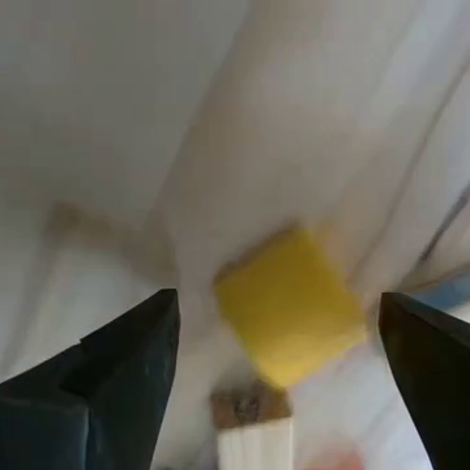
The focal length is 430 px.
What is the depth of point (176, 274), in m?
0.112
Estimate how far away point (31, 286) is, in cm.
10.4
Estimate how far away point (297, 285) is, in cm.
10.6
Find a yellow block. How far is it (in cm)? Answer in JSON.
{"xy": [287, 304], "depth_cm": 10.5}
